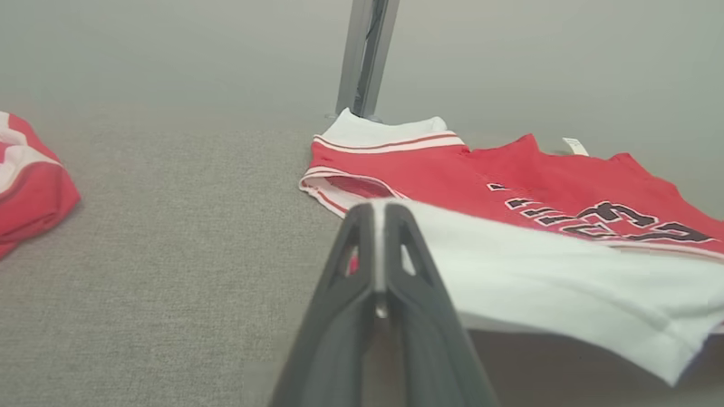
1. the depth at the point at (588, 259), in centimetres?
roughly 15.0 centimetres
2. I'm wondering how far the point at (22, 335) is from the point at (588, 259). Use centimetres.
roughly 26.3 centimetres
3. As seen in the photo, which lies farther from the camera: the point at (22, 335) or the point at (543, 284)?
the point at (22, 335)
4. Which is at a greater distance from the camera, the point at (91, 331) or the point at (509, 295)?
the point at (91, 331)
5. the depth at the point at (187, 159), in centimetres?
roughly 36.9 centimetres
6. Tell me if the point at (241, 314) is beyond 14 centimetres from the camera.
yes
